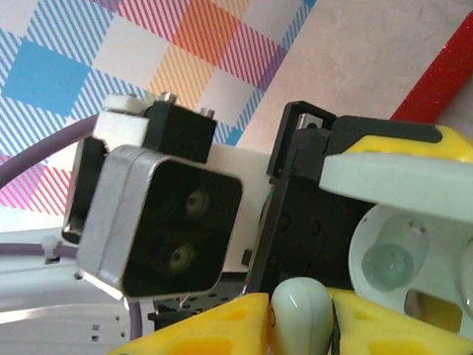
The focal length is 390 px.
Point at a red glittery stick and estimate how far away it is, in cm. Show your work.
Pixel: (447, 77)
Endpoints: (432, 60), (464, 85)
Apparent size = √((464 - 432)² + (85 - 60)²) = 41 px
Real size ≈ 4.0 cm
Distance from the camera = focal length × real size / apparent size = 390 × 4.0 / 41 = 38.0 cm
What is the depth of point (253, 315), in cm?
7.8
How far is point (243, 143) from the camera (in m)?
0.677
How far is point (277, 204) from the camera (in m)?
0.152
